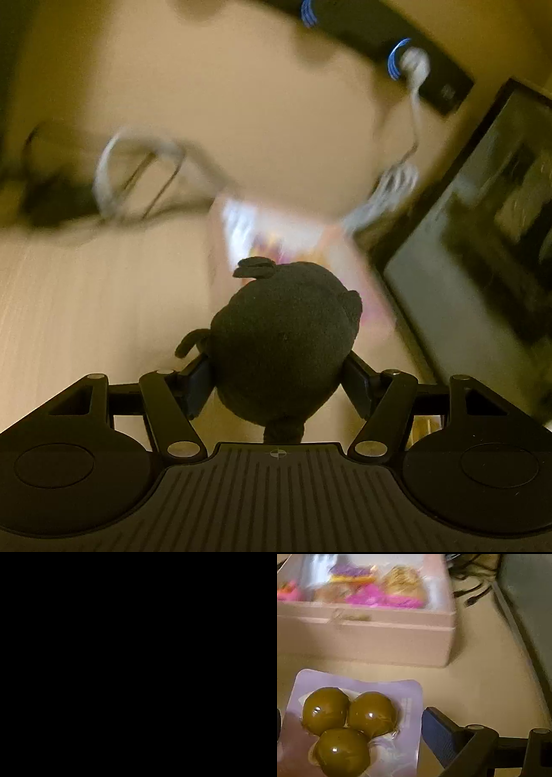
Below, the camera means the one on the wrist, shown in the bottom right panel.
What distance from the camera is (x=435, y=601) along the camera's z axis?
0.355 m

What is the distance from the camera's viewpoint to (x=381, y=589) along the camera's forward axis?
0.363 metres

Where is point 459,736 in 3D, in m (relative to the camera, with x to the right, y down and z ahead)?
(0.016, 0.025, 0.103)

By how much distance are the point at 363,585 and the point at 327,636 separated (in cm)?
10.7

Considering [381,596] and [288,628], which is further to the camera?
[381,596]

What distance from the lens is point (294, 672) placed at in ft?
0.968

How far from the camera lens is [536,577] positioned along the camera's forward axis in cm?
30.3

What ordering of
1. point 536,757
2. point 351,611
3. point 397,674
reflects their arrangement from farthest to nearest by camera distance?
1. point 397,674
2. point 351,611
3. point 536,757

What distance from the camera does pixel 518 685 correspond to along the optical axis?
1.028ft

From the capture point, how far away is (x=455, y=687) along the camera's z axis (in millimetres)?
303

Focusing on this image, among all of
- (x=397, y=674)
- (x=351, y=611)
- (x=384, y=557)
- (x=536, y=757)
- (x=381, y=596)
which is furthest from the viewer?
(x=384, y=557)

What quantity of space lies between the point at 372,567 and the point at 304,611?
175 mm

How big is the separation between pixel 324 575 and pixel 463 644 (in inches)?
8.21

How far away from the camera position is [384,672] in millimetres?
310

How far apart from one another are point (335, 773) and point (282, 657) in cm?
22.8

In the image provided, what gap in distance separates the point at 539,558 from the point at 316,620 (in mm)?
248

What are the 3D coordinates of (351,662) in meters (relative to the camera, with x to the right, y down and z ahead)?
(-0.067, -0.003, 0.315)

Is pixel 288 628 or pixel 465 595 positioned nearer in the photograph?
pixel 288 628

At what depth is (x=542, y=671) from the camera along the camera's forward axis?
0.282 metres

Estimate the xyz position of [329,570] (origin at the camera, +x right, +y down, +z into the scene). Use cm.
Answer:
(-11.2, -12.8, 38.1)

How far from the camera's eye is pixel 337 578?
1.222 ft

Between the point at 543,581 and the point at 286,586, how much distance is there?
27.3 centimetres
